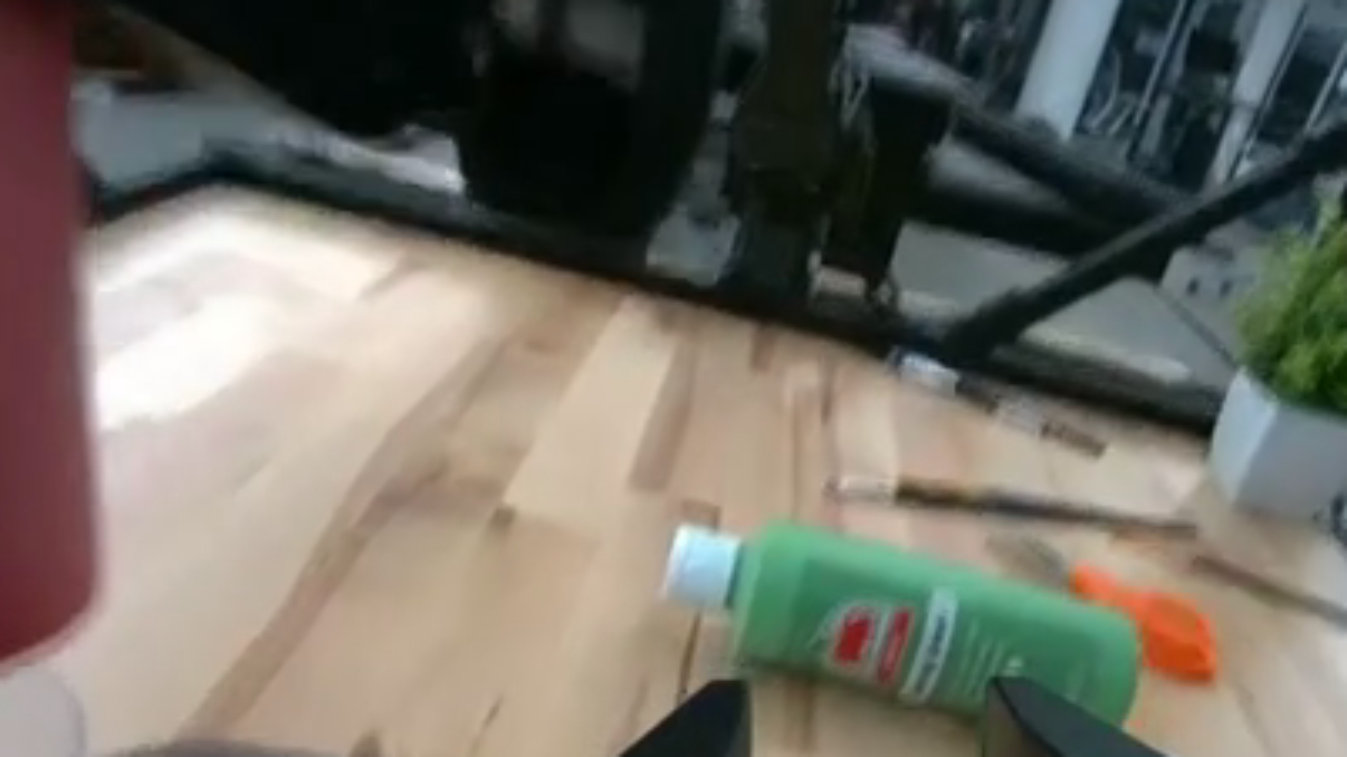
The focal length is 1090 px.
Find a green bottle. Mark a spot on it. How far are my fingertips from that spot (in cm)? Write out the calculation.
Where the fingertips would meet: pixel (877, 719), depth ≈ 11.0 cm
Green bottle: pixel (913, 624), depth ≈ 35.6 cm
Forward = object depth − fingertip depth = 35.6 − 11.0 = 24.6 cm
Right of the fingertips ≈ 3.4 cm
Down from the fingertips ≈ 1.2 cm
Distance = √(forward² + right² + down²) = √(24.6² + 3.4² + 1.2²) = 24.9 cm
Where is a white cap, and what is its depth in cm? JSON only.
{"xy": [705, 551], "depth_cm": 37.0}
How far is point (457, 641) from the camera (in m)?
0.351
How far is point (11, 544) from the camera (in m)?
0.150
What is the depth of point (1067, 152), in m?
1.191
